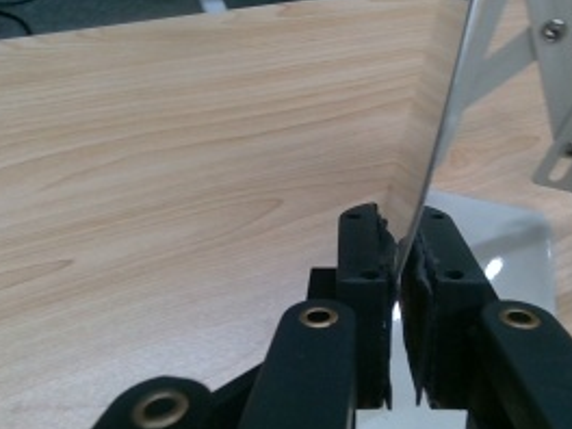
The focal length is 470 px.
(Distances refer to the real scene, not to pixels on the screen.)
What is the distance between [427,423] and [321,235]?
9.6 centimetres

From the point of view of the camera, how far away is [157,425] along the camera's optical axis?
0.184ft

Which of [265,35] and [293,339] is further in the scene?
[265,35]

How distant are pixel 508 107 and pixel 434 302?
0.253m

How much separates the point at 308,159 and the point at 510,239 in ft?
0.372

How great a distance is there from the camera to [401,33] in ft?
1.082

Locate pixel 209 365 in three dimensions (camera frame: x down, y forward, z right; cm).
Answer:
(6.0, 19.1, -3.0)

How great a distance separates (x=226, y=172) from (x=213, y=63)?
91 millimetres

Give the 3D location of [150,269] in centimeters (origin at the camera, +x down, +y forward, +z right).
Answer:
(2.4, 21.7, -5.9)

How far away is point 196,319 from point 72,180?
101mm

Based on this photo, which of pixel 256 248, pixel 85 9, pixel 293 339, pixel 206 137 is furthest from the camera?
pixel 85 9

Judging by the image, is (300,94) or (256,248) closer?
(256,248)

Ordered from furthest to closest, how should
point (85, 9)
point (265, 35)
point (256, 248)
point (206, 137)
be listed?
point (85, 9), point (265, 35), point (206, 137), point (256, 248)

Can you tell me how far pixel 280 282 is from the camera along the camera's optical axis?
0.213 m

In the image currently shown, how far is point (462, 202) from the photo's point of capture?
0.788 feet

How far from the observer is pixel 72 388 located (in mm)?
186

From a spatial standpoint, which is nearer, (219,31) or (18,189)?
(18,189)

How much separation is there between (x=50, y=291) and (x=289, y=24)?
0.751 feet

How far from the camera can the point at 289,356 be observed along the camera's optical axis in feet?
0.209

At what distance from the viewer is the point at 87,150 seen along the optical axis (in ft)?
0.847

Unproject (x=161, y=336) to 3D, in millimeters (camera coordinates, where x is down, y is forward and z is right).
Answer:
(50, 198, -50)

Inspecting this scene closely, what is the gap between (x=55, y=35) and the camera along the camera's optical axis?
317 mm

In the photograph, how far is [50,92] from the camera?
28.5cm
